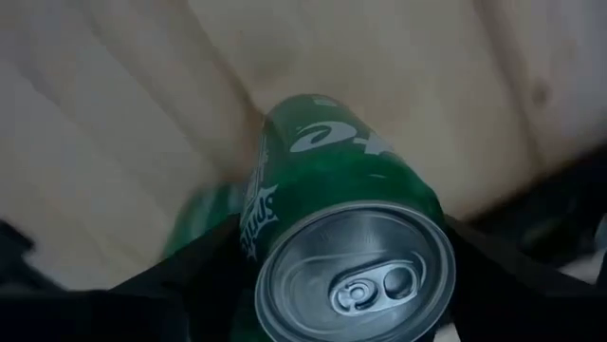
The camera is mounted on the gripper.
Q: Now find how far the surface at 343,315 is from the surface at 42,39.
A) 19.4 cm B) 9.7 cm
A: A
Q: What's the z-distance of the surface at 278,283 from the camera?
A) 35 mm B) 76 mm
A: B
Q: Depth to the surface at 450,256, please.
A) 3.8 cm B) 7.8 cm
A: B
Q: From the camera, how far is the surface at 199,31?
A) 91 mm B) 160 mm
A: B
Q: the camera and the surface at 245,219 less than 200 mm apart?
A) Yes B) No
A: A
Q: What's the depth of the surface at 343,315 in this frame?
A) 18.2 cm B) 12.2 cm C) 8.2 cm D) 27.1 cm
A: C
